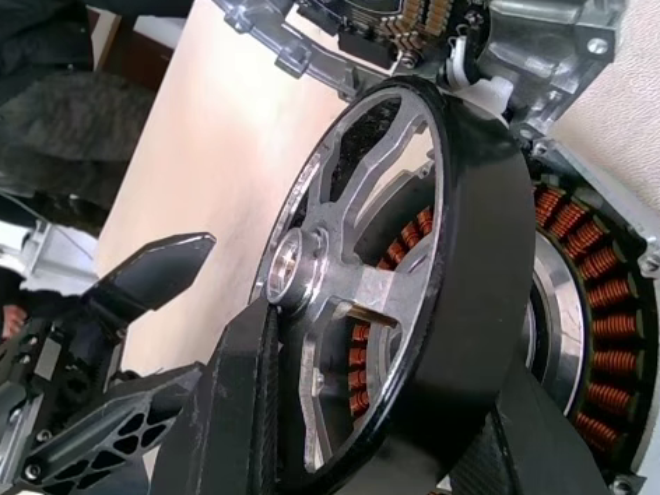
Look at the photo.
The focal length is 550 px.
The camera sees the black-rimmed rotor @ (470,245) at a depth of sixty-four millimetres.
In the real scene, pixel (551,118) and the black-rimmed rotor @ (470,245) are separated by forty-eight millimetres, point to point.
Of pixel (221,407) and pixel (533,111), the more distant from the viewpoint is pixel (533,111).
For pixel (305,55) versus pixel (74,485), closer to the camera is pixel (305,55).
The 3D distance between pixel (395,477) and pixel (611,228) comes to sixty-nine millimetres.
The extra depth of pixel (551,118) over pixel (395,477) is thirty-two millimetres.
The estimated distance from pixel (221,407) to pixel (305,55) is eighty-six millimetres.
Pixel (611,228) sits one hundred eight millimetres from the camera.
